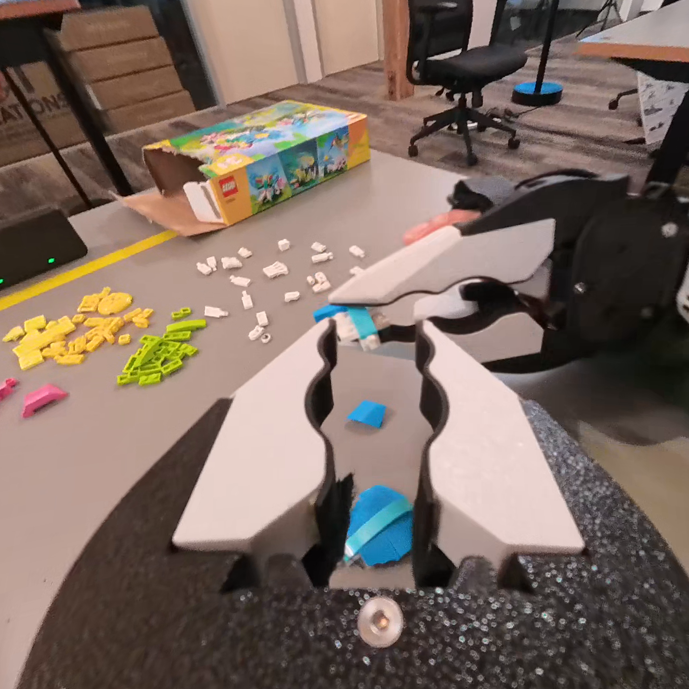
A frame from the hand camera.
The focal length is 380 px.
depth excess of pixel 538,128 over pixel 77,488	2.255m.
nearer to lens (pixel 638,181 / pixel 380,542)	Pixel 380,542.
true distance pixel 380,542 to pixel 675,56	1.535m.
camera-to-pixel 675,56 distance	1.012m.
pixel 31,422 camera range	0.305m.
